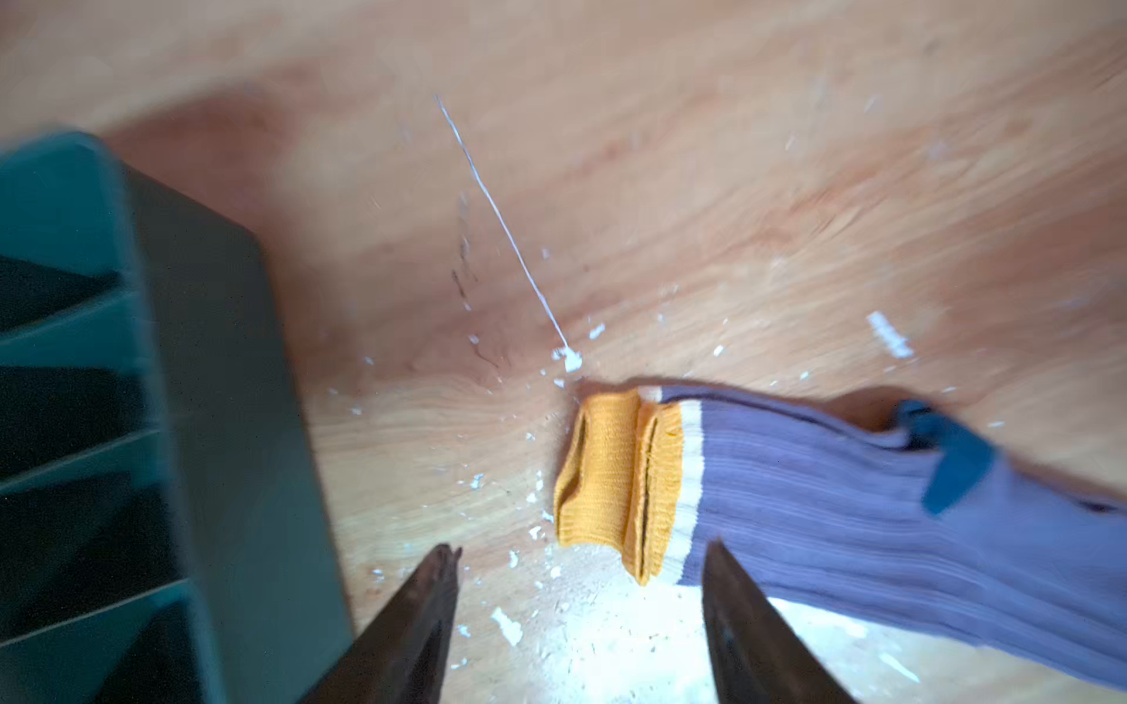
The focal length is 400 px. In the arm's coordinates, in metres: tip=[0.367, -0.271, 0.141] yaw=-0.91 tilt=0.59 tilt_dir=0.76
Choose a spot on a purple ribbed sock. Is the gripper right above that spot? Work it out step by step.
Purple ribbed sock: pixel (1004, 573)
Spot straight below the gripper: (582, 472)
Gap right in the picture: about 0.203 m
Gap up in the picture: about -0.044 m
Picture right, in the arm's axes = (cos(yaw), sin(yaw)) = (cos(-0.91), sin(-0.91)) = (0.614, -0.790)
Picture up, in the arm's axes = (-sin(yaw), cos(yaw)) = (0.790, 0.614)
Move = gap right * picture right + gap up * picture up = 0.203 * (0.614, -0.790) + (-0.044) * (0.790, 0.614) = (0.090, -0.187) m
Target = tip + move = (0.367, -0.271) + (0.090, -0.187) = (0.457, -0.458) m
Distance to move = sqrt(0.090^2 + (-0.187)^2) = 0.208 m
Lined up (within 0.02 m)? 0.208 >= 0.02, so no
